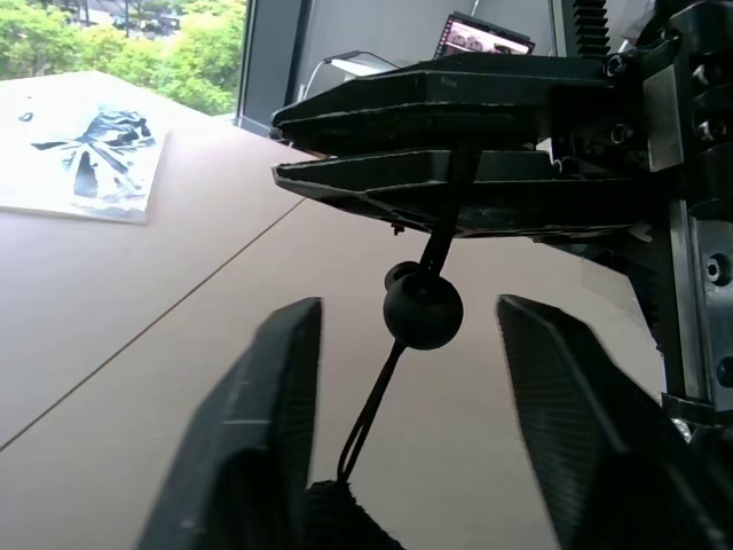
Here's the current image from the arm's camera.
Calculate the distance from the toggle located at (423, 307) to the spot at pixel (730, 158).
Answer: ~6.8 centimeters
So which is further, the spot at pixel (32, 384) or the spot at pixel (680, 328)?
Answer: That would be the spot at pixel (32, 384).
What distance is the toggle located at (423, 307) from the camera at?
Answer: Maybe 10.5 centimeters.
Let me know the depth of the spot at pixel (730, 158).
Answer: Its depth is about 8.8 centimeters.
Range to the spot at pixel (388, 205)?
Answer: It's 10.1 centimeters away.
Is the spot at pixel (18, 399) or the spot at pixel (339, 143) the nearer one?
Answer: It's the spot at pixel (339, 143).
